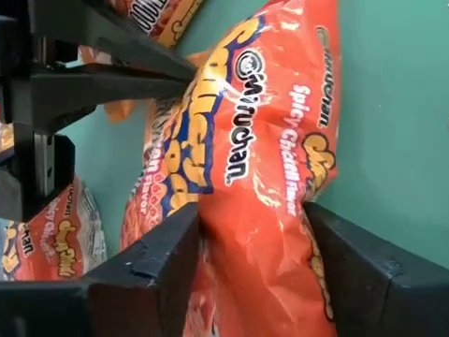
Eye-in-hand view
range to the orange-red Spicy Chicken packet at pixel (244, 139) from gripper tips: 0.033 metres
